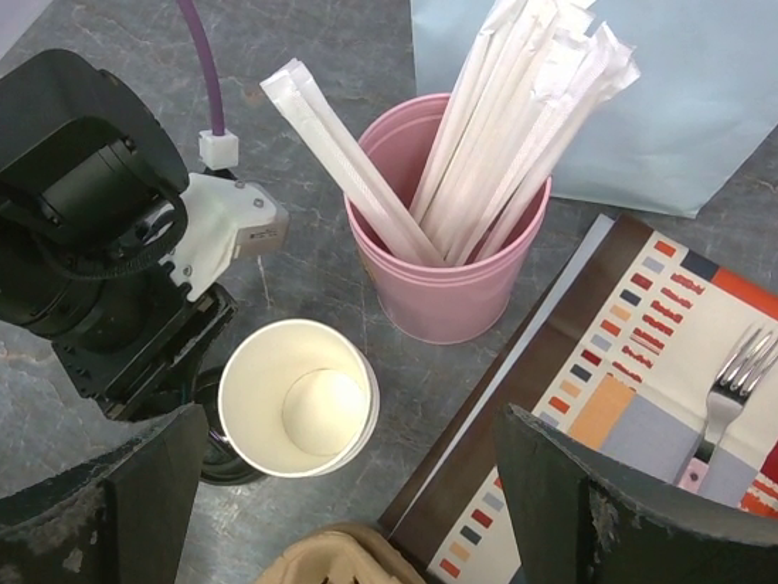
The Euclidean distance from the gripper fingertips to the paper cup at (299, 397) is 0.249 m.
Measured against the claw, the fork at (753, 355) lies right.
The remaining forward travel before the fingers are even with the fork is 0.159 m.
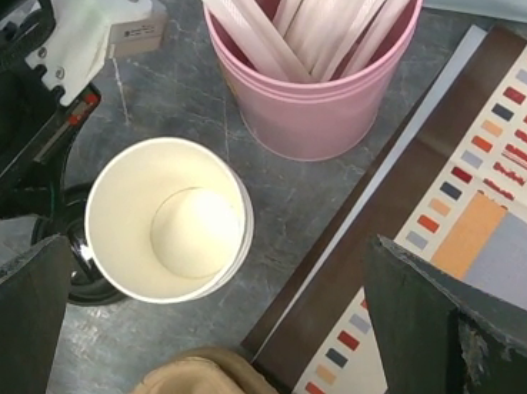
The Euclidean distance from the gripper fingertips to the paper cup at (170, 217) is 0.237 m.
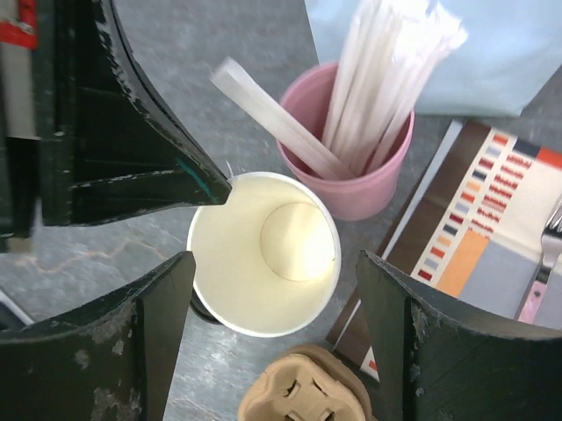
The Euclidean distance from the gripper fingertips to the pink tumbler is 0.174 m.
